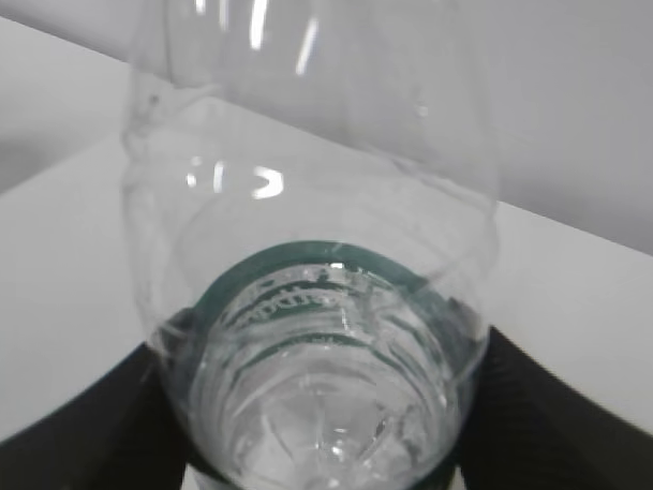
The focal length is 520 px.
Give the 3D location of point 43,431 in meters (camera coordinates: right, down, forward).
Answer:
(-0.039, 0.026, 0.074)

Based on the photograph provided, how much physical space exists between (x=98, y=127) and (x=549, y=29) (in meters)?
0.306

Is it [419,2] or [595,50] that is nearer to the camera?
[595,50]

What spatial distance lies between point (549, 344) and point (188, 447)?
0.185m

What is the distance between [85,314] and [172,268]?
0.046 metres

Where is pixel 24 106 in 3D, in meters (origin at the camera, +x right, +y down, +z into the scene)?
(-0.234, -0.107, 0.408)

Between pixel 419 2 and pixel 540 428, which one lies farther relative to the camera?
pixel 419 2

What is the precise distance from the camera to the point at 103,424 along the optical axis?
75 mm

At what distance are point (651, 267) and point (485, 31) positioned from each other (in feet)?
0.495

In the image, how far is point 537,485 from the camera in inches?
2.90

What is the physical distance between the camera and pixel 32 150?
14.28 inches

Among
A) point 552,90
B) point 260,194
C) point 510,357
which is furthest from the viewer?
point 260,194

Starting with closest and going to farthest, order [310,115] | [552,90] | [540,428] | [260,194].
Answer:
[540,428] < [552,90] < [260,194] < [310,115]

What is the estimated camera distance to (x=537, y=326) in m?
0.249

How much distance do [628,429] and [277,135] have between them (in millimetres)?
338

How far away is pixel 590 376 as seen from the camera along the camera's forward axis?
228 millimetres

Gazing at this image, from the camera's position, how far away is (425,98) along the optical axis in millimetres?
333

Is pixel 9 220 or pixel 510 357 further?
pixel 9 220

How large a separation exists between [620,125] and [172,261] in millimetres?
243

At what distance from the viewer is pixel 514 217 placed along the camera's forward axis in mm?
307

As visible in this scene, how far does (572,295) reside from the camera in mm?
262

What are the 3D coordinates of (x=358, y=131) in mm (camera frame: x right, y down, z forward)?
(23, -81, 372)

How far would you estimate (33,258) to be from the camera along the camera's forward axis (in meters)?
0.285
